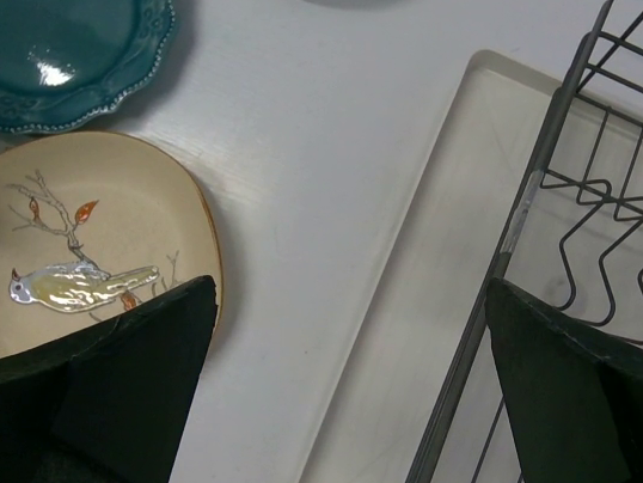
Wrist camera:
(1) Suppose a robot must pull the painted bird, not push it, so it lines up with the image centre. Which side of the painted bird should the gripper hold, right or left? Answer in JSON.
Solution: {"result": "right"}
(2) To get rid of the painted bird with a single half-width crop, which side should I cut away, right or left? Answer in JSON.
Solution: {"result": "left"}
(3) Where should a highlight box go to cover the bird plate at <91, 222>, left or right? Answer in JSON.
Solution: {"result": "left"}
